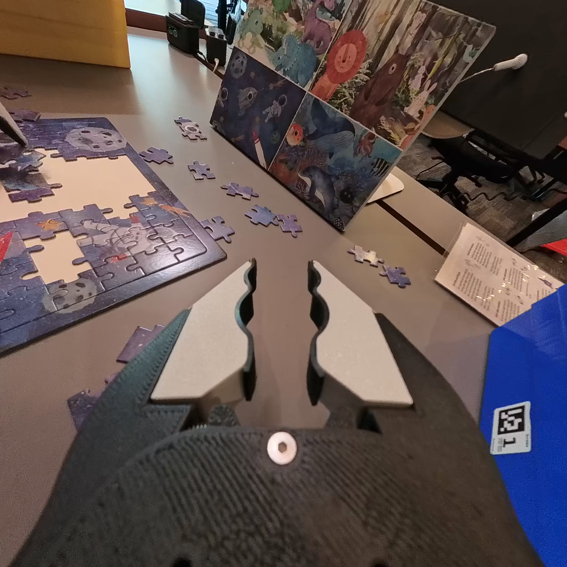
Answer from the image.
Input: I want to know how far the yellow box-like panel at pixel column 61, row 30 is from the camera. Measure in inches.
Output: 14.9 inches
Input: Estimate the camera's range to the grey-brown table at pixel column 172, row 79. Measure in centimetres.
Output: 48.4 centimetres
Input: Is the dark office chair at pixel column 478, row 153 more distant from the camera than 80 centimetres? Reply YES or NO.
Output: YES
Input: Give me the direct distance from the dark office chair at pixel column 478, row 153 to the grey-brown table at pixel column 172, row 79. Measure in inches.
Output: 79.9 inches
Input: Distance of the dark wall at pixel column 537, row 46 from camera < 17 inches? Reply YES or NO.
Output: YES
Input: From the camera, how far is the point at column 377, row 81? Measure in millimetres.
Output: 266 millimetres
